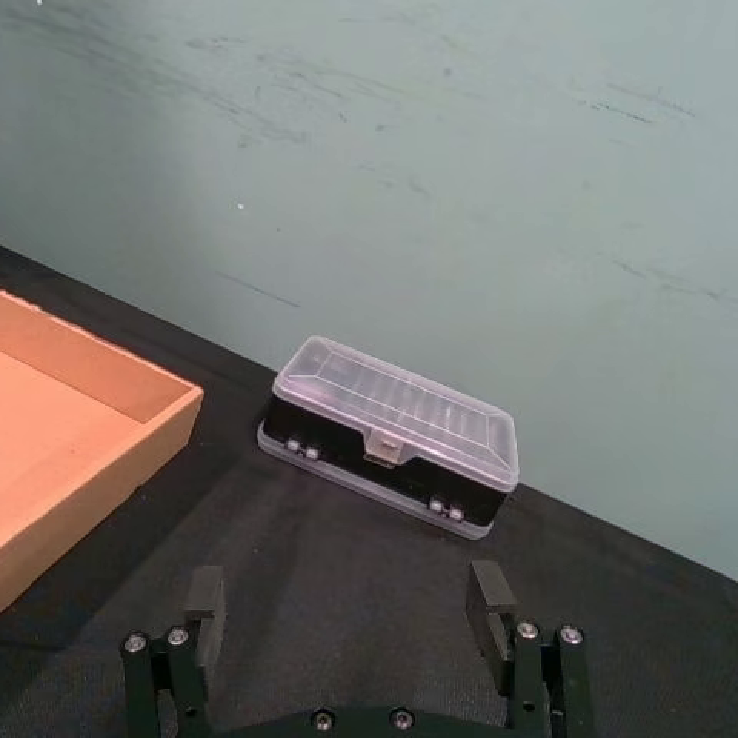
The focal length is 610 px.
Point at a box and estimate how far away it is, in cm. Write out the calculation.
Position in the image: (378, 429)
Edge pixels: (274, 386), (515, 487)
Span in the image = sqrt((515 - 274)**2 + (487 - 386)**2) = 261 px
Actual span ~ 15.1 cm
Depth = focal length * actual span / span in the image = 610 * 15.1 / 261 = 35.3 cm
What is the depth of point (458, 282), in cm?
66.4
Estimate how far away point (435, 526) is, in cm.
36.8
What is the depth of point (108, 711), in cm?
21.3
